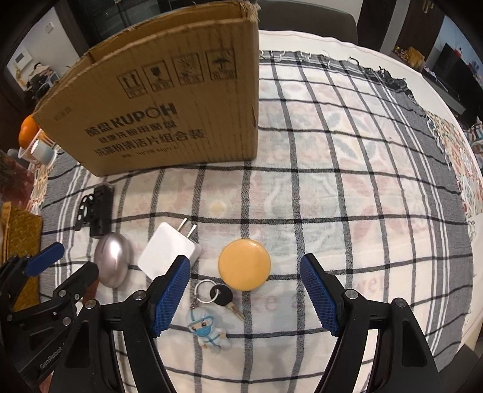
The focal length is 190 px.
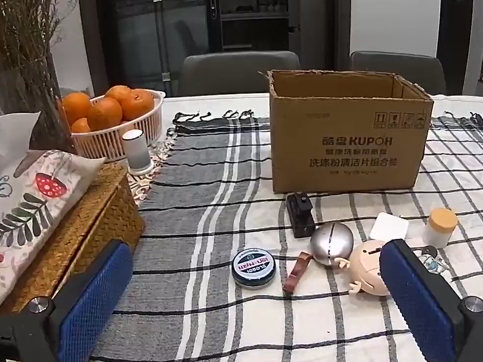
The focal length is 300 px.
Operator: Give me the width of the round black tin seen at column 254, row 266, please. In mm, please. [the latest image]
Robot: 50
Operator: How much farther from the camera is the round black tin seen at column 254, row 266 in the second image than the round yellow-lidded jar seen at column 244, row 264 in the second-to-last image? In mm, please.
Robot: 176
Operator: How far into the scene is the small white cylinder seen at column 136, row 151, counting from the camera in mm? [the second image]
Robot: 492
